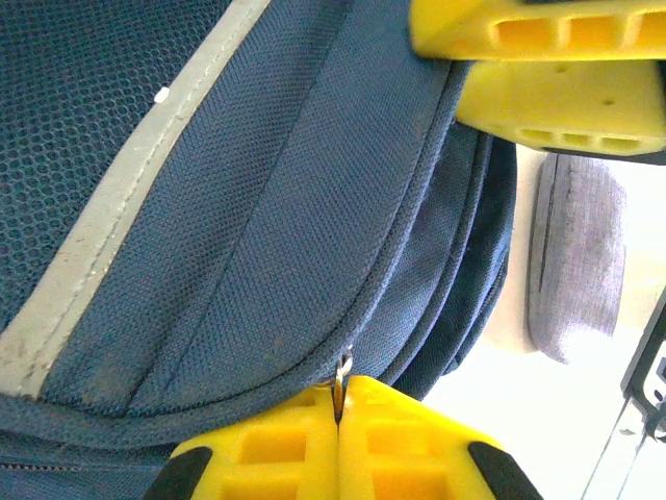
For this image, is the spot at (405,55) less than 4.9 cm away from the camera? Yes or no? No.
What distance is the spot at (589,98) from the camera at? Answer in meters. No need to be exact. 0.11 m from the camera.
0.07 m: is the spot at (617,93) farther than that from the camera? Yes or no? Yes.
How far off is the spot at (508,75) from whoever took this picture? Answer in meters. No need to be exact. Roughly 0.12 m from the viewpoint.
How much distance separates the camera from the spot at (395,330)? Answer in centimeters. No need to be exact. The spot at (395,330) sits about 11 cm away.
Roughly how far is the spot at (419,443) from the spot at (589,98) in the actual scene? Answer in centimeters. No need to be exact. Just about 10 cm.
